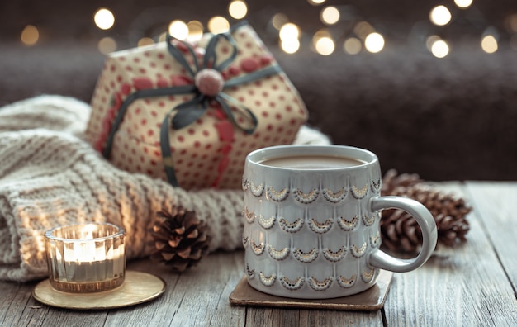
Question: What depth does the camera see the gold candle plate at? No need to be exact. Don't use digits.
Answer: six hundred sixty-nine millimetres

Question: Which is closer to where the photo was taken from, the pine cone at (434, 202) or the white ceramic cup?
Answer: the white ceramic cup

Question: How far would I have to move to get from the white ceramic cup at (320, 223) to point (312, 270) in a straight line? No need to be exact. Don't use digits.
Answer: thirty-one millimetres

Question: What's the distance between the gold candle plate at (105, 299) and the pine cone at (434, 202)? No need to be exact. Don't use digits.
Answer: two hundred seventy-seven millimetres

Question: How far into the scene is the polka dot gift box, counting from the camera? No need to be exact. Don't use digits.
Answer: seven hundred ninety-three millimetres

